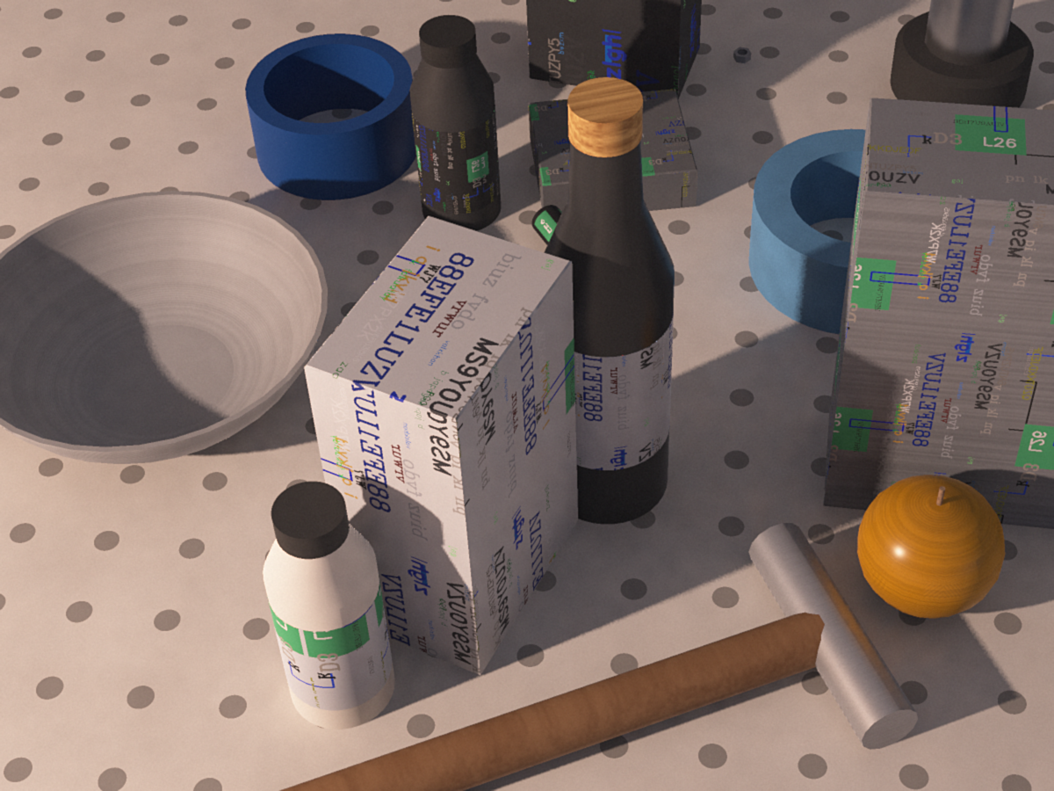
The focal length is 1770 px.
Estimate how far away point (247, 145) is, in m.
1.07
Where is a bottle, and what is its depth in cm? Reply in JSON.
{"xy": [328, 609], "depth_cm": 71.8}
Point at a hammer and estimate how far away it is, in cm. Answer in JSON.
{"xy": [669, 688], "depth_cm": 76.1}
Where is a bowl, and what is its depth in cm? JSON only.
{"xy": [153, 324], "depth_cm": 95.6}
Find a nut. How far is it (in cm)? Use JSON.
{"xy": [742, 54], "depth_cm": 111.0}
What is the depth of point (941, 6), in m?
1.02
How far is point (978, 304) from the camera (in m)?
0.75
